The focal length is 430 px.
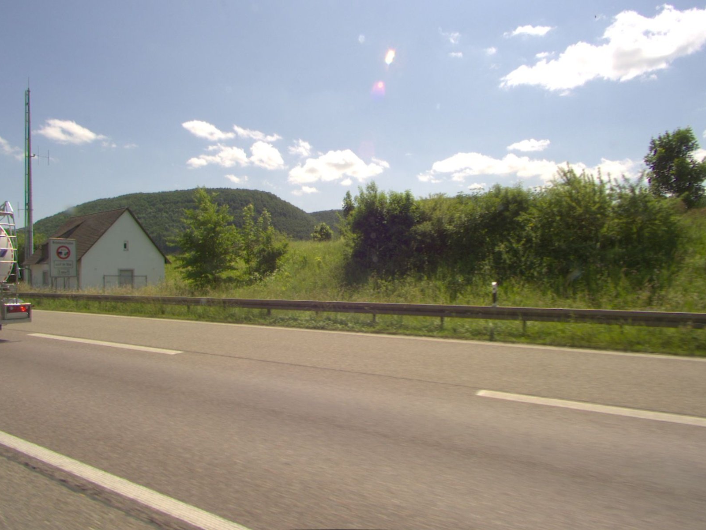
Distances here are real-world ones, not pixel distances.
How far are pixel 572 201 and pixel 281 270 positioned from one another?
1426cm

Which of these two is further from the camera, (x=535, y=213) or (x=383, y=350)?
(x=535, y=213)

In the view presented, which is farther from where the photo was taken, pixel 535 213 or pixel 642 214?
pixel 535 213

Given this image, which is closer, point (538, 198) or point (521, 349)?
point (521, 349)

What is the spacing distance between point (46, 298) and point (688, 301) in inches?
1040

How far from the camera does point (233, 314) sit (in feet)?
48.6

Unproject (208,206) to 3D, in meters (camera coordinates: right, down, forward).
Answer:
(-8.01, -3.10, 23.81)

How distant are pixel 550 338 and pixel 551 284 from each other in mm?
4877

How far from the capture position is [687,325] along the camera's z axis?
29.4 feet

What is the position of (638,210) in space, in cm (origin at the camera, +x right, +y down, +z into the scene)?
(880, -160, 1375)

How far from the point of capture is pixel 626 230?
15098mm

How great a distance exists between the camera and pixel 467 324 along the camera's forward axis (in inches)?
446

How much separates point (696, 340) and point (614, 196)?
6546 mm

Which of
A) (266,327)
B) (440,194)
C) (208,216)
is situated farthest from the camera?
(208,216)

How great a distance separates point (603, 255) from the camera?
552 inches

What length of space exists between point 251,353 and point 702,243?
1381cm

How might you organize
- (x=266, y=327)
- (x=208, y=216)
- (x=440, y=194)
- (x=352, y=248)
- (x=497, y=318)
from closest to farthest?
(x=497, y=318) → (x=266, y=327) → (x=440, y=194) → (x=352, y=248) → (x=208, y=216)

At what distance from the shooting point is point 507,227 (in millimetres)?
16363

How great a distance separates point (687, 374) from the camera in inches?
276

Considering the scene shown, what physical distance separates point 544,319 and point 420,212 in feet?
29.3

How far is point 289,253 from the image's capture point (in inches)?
928

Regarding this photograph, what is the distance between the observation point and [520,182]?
1677cm

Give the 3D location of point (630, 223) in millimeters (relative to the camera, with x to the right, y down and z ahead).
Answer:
(9103, -1298, 14606)
